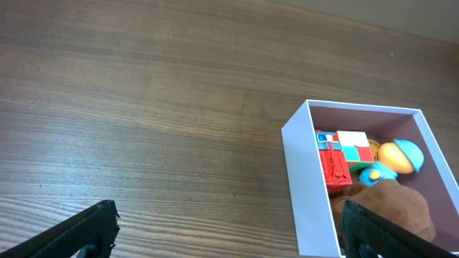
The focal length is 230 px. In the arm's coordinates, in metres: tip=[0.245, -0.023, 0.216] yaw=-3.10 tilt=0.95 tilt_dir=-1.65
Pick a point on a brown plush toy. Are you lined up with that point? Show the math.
Brown plush toy: pixel (396, 201)
Going straight down, the gripper lands at: (196, 238)
Offset right in the picture: about 0.219 m
Offset up in the picture: about 0.037 m
Picture right, in the arm's axes = (cos(yaw), sin(yaw)) = (cos(-3.10), sin(-3.10)) = (-0.999, -0.042)
Picture up, in the arm's axes = (-sin(yaw), cos(yaw)) = (0.042, -0.999)
Move = offset right * picture right + offset up * picture up = 0.219 * (-0.999, -0.042) + 0.037 * (0.042, -0.999) = (-0.217, -0.046) m
Target = tip + move = (0.245, -0.023) + (-0.217, -0.046) = (0.028, -0.069) m
Distance to move = sqrt((-0.217)^2 + (-0.046)^2) = 0.222 m
Lined up (within 0.02 m)? 0.222 >= 0.02, so no
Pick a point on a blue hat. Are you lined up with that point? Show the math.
Blue hat: pixel (410, 149)
Going straight down, the gripper lands at: (196, 238)
Offset right in the picture: about 0.286 m
Offset up in the picture: about 0.114 m
Picture right, in the arm's axes = (cos(yaw), sin(yaw)) = (cos(-3.10), sin(-3.10)) = (-0.999, -0.042)
Picture up, in the arm's axes = (-sin(yaw), cos(yaw)) = (0.042, -0.999)
Move = offset right * picture right + offset up * picture up = 0.286 * (-0.999, -0.042) + 0.114 * (0.042, -0.999) = (-0.281, -0.126) m
Target = tip + move = (0.245, -0.023) + (-0.281, -0.126) = (-0.036, -0.149) m
Distance to move = sqrt((-0.281)^2 + (-0.126)^2) = 0.308 m
Lined up (within 0.02 m)? 0.308 >= 0.02, so no
